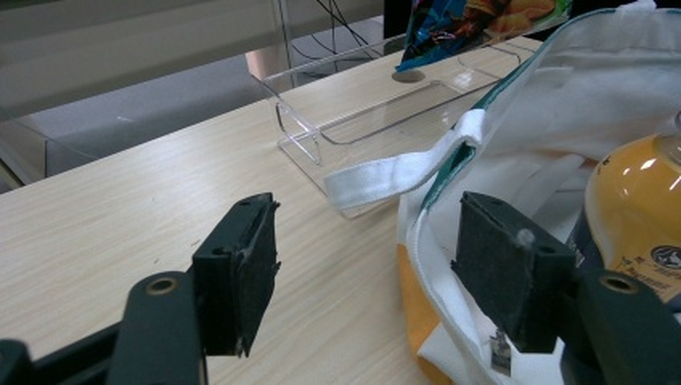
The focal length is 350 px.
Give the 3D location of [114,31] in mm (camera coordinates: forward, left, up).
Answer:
(1215, 792, 569)

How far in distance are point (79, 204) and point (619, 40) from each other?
47.9 centimetres

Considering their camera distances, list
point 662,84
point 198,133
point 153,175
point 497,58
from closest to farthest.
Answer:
point 662,84 < point 153,175 < point 198,133 < point 497,58

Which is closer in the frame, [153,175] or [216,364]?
[216,364]

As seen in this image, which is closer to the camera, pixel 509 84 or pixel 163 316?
pixel 163 316

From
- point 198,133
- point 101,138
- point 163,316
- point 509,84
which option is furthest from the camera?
point 101,138

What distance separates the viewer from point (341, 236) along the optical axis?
0.967ft

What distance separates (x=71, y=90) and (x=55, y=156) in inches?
19.77

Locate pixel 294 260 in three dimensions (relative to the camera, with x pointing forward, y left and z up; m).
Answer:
(0.280, 0.037, -0.054)

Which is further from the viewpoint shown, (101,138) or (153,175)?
(101,138)

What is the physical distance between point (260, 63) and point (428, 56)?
179.1cm

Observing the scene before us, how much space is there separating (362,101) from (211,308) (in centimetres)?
42.5

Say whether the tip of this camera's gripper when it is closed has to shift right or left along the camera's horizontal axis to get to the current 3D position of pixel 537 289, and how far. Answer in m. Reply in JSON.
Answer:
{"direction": "right", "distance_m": 0.030}

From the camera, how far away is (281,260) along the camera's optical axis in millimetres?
281

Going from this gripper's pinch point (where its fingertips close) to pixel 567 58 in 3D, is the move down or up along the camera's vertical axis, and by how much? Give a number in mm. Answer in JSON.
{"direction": "up", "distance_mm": 101}

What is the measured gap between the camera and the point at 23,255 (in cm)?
30.1

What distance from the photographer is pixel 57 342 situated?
240mm

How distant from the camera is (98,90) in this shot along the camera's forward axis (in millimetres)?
1281

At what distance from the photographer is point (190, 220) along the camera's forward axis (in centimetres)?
32.0

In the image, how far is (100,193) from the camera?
360 mm

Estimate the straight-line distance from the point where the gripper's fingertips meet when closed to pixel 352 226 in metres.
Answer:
0.19

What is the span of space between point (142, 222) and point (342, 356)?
0.741 feet

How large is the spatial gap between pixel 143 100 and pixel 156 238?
195.2 centimetres

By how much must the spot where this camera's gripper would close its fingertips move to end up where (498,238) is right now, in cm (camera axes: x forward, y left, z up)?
(-3.2, -2.7, -0.3)

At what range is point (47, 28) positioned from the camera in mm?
1114

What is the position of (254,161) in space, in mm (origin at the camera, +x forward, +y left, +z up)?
(383, 94, 35)

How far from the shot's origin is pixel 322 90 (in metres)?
0.50
